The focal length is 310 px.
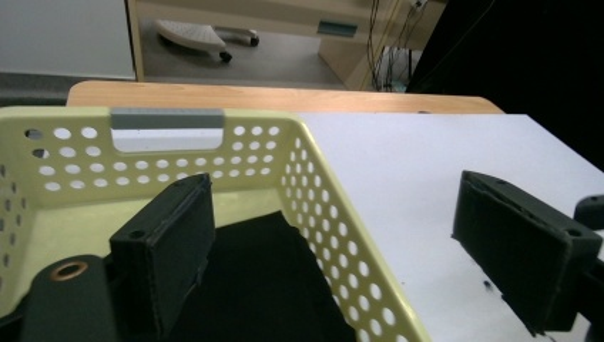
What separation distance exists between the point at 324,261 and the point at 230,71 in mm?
1586

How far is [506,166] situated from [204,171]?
443 mm

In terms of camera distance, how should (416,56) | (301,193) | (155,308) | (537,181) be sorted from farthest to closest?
(416,56) → (537,181) → (301,193) → (155,308)

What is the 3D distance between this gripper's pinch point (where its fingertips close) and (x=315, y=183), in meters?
0.128

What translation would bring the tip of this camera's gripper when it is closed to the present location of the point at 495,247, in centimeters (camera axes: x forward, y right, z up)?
(-3.2, 4.2, -1.3)

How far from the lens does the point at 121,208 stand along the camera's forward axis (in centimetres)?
25.3

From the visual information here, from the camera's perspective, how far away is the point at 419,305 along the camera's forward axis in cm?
26.1

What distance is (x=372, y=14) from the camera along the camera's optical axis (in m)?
1.486

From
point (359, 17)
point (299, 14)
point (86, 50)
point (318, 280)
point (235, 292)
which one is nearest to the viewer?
point (235, 292)

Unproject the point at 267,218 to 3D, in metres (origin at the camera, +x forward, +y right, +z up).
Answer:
(0.239, -0.027, -0.037)

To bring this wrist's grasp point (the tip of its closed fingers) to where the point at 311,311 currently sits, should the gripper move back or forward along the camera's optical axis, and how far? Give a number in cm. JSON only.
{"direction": "forward", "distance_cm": 8.8}

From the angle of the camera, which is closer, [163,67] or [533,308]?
[533,308]

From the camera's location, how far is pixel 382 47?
5.364ft

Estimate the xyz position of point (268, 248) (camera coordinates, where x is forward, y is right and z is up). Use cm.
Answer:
(22.1, -2.4, -5.5)

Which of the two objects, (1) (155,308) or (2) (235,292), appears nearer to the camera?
(1) (155,308)

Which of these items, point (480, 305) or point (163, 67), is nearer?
point (480, 305)

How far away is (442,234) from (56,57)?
141.5 centimetres

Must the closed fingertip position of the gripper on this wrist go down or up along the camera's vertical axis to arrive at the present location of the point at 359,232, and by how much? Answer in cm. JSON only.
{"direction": "down", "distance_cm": 3.1}

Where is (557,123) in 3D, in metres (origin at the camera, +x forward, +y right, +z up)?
(1.080, 0.900, 0.169)

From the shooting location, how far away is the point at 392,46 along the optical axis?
5.398 ft

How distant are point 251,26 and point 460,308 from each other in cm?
136.0

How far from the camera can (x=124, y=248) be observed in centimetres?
5.8

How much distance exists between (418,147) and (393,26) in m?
1.346

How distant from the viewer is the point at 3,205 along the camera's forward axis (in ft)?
0.617

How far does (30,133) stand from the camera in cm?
20.4

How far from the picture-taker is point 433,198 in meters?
0.368

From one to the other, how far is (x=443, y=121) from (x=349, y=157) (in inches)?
9.30
